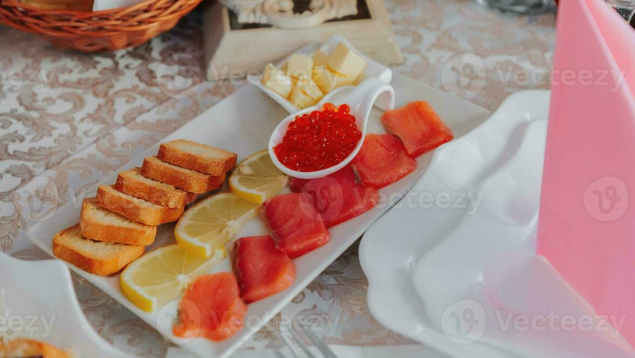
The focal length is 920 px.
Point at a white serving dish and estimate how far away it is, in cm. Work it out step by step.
Position in the image: (246, 139)
Edges: (91, 280), (475, 106)
Size in pixels = sqrt((475 - 91)^2 + (280 - 106)^2) = 422 px
True size: about 30.2 cm
Depth = focal length * true size / size in pixels = 920 * 30.2 / 422 = 65.8 cm
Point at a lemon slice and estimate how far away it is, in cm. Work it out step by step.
Position in the image: (164, 275)
Edges: (122, 291), (224, 251)
Size in pixels = sqrt((224 - 122)^2 + (291 - 251)^2) = 110 px
True size: about 6.5 cm
Depth = focal length * true size / size in pixels = 920 * 6.5 / 110 = 54.4 cm
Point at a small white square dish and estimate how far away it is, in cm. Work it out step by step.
Position in the image: (327, 49)
Edges: (248, 81), (386, 66)
Size in pixels = sqrt((386 - 248)^2 + (81 - 66)^2) = 139 px
True size: about 10.6 cm
Depth = focal length * true size / size in pixels = 920 * 10.6 / 139 = 70.2 cm
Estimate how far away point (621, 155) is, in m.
0.446
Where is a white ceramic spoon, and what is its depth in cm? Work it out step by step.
Position in the image: (357, 110)
Edges: (277, 166), (388, 83)
Size in pixels = sqrt((388 - 277)^2 + (166 - 83)^2) = 139 px
True size: about 9.9 cm
Depth = focal length * true size / size in pixels = 920 * 9.9 / 139 = 65.5 cm
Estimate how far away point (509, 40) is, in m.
0.775
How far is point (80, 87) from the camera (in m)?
0.741
